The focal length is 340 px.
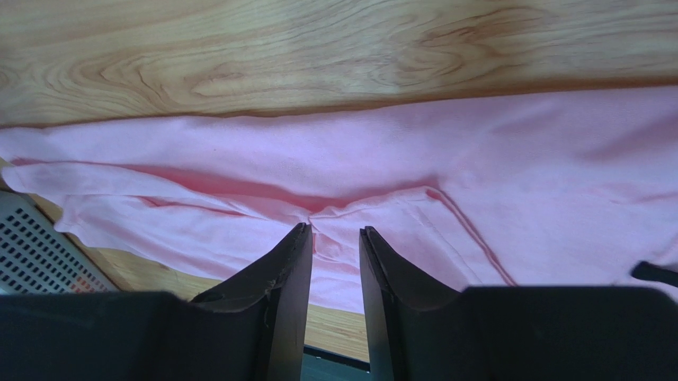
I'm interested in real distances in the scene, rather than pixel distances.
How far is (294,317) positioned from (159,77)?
0.207m

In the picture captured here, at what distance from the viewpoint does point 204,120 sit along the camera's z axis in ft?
0.781

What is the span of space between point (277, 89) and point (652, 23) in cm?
16.9

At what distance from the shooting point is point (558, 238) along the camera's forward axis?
0.632ft

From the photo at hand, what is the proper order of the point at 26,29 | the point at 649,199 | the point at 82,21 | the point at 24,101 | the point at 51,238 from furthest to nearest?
the point at 51,238 → the point at 24,101 → the point at 26,29 → the point at 82,21 → the point at 649,199

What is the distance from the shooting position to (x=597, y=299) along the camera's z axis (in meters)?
0.033

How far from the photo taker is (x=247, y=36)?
18.6 cm

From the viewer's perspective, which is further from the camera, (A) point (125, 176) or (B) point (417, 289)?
(A) point (125, 176)

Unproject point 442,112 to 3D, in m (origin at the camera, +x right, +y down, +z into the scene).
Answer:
(0.054, -0.039, 0.170)

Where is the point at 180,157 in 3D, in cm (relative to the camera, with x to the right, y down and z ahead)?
(-12.3, -2.6, 27.3)

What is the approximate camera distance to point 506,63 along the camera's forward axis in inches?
5.87

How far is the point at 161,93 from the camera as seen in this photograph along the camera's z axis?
0.241m

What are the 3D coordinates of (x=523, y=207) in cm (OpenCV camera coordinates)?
(10.4, 1.0, 18.8)

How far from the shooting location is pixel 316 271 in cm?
30.2

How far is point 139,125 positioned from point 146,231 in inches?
6.67

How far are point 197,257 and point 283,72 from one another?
0.887 feet

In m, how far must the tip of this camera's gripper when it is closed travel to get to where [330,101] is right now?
0.081

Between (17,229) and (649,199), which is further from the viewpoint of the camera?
(17,229)

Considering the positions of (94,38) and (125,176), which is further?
(125,176)

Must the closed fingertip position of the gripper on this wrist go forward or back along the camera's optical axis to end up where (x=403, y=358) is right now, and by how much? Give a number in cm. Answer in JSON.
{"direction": "back", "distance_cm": 9.1}

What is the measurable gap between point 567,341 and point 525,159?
157mm

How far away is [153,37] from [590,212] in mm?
271

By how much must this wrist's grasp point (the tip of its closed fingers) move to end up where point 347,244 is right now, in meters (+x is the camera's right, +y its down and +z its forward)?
(0.010, 0.024, 0.108)

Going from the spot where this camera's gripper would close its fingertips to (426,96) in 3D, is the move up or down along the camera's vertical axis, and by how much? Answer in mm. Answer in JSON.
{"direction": "up", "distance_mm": 64}

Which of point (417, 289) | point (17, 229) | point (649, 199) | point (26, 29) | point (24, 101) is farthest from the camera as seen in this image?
point (17, 229)

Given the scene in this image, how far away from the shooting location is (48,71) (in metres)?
0.271

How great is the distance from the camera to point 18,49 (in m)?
0.267
